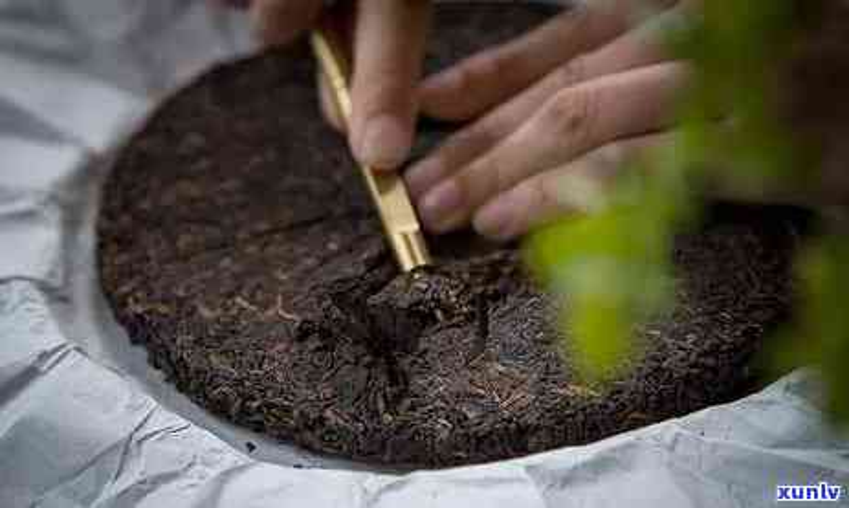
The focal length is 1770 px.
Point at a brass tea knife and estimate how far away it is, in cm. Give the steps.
Location: (374, 180)
Edge pixels: (316, 28), (417, 265)
Size in the image = sqrt((417 - 316)^2 + (265 - 28)^2) = 258 px
True size ≈ 7.5 cm
Depth = focal length * true size / size in the image = 1770 * 7.5 / 258 = 51.5 cm
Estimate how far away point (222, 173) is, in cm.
55.2
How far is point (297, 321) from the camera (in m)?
0.486
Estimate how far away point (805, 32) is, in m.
0.335
